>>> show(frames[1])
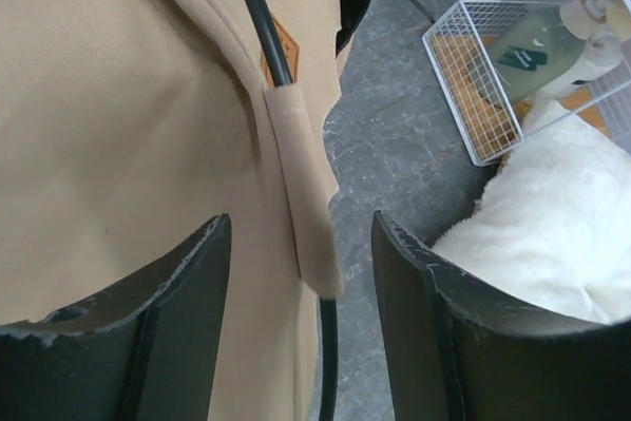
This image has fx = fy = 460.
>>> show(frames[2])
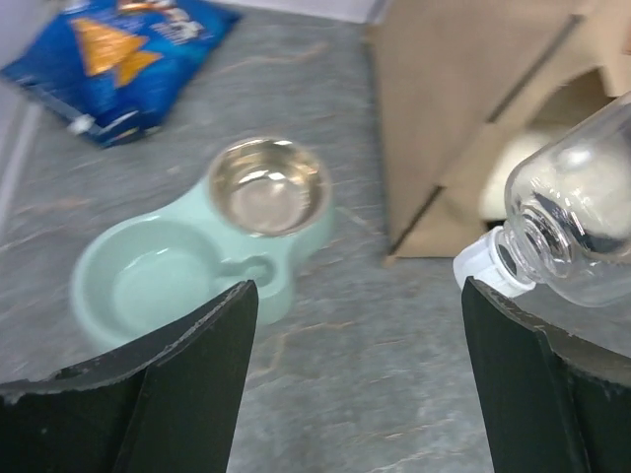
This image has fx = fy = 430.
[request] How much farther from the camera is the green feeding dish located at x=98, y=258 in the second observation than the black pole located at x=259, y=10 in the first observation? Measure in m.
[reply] 0.261 m.
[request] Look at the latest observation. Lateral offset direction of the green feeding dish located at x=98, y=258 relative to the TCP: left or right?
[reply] Left.
